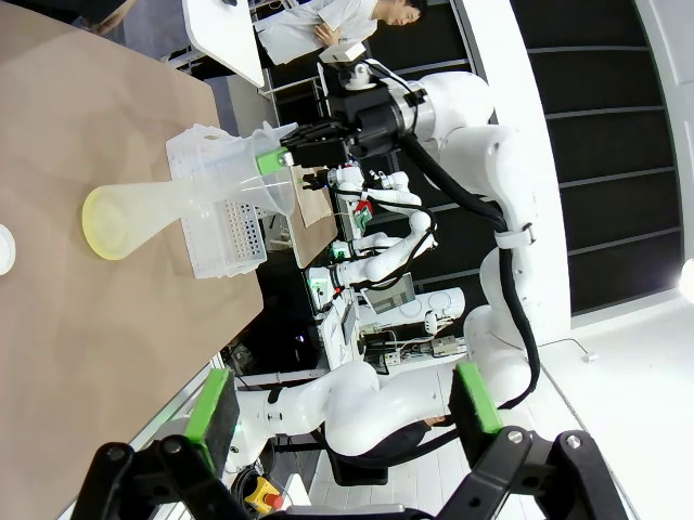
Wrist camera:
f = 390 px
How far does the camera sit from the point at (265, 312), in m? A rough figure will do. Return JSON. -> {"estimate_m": 2.1}
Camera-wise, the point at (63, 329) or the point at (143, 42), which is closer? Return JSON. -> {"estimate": "point at (63, 329)"}
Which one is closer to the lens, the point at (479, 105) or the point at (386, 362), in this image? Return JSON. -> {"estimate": "point at (479, 105)"}
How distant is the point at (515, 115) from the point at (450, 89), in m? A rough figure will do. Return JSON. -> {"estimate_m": 4.4}
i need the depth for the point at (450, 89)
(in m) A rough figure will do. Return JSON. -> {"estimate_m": 0.5}
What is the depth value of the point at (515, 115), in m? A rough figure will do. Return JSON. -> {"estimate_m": 4.2}
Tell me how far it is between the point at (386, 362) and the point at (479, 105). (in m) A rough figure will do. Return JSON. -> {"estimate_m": 4.5}
